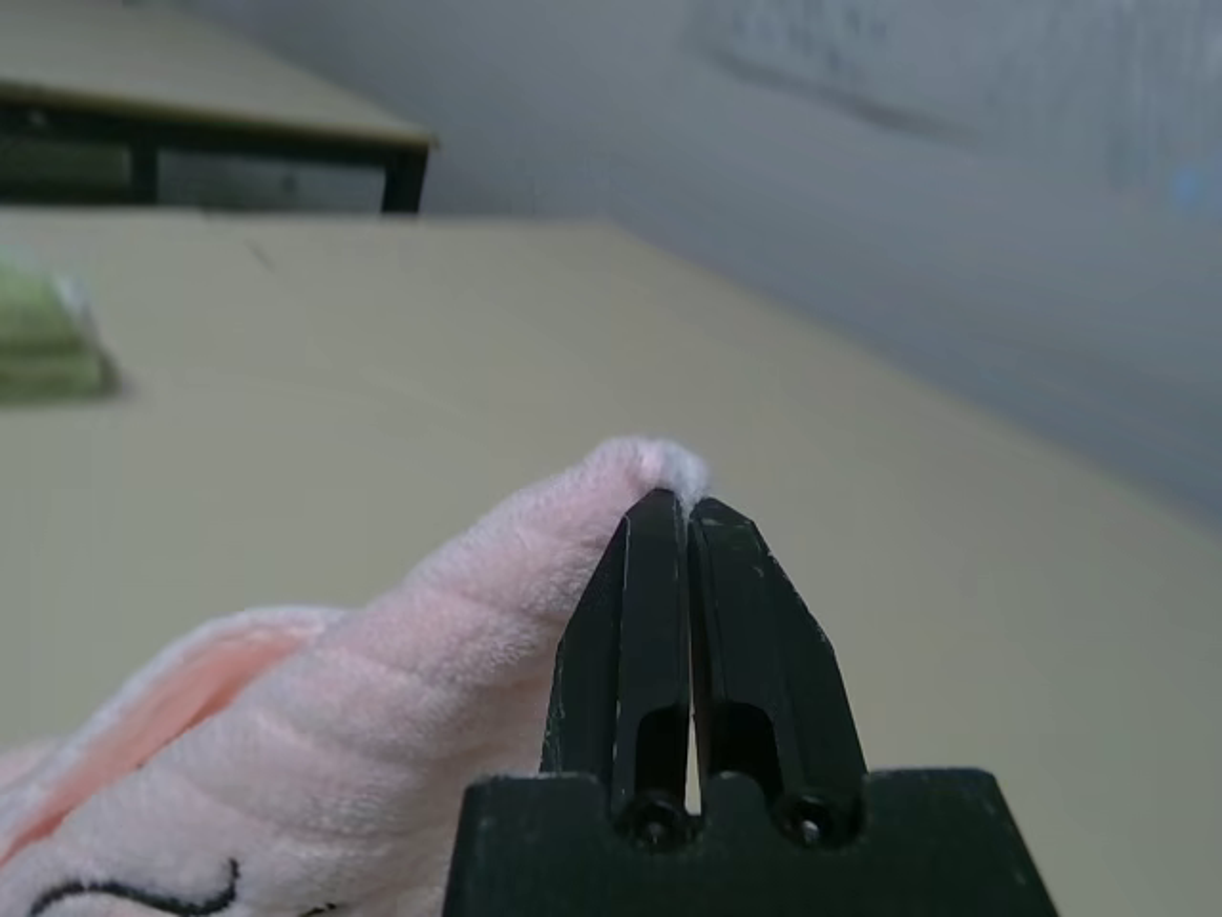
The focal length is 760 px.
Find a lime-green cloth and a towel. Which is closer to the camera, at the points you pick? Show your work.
Lime-green cloth: at (52, 358), depth ≈ 38.7 cm
Towel: at (312, 749), depth ≈ 13.3 cm
Depths: 13.3 < 38.7
Answer: towel
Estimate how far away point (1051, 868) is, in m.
0.318
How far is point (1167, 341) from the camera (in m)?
1.057
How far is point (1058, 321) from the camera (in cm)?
113.3
